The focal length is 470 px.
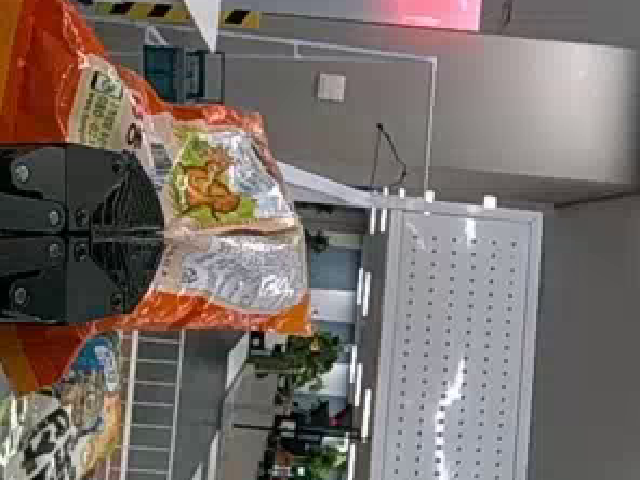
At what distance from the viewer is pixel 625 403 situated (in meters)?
2.19

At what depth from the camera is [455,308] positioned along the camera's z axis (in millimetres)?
586

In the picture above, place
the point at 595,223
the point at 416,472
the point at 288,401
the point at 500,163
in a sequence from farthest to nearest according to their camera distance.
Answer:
the point at 288,401
the point at 595,223
the point at 500,163
the point at 416,472

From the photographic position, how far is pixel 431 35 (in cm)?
226.1

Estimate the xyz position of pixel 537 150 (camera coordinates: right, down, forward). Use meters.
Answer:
(1.044, -0.432, 2.235)

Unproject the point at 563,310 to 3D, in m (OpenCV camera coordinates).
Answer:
(1.475, 0.426, 2.830)

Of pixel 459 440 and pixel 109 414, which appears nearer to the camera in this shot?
pixel 109 414

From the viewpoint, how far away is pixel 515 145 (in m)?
2.24

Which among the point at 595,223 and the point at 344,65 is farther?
the point at 595,223

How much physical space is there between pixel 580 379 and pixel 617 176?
3.713 ft

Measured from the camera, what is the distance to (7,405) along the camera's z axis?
1.140 ft

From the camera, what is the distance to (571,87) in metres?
2.25

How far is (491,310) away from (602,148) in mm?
2071

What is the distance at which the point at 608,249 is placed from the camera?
2442mm

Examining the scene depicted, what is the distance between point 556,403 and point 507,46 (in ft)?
6.76

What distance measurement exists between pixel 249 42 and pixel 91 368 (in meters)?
2.13

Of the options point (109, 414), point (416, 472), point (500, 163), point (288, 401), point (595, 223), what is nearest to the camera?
point (109, 414)

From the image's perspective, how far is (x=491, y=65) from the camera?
7.388 feet

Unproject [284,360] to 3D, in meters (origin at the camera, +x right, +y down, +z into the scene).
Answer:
(-0.673, 2.264, 8.874)

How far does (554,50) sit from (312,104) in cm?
121.0

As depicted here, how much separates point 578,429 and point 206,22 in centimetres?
270.3

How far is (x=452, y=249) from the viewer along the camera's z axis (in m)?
0.59

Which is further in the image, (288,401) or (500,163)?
(288,401)
